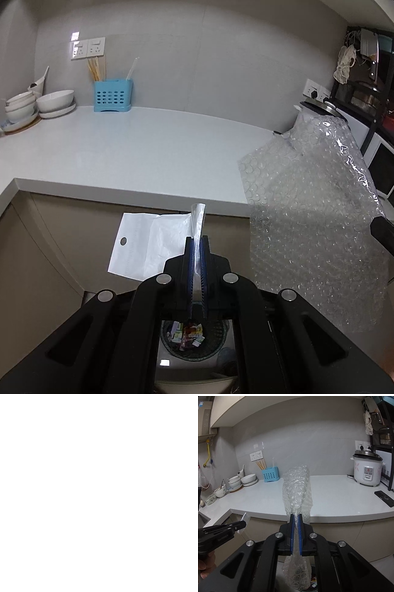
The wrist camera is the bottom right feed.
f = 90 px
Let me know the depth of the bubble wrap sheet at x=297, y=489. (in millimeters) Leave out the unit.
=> 168
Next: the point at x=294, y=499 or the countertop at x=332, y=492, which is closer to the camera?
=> point at x=294, y=499
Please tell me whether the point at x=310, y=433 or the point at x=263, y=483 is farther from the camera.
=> point at x=263, y=483
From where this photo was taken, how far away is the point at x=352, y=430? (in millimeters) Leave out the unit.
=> 549
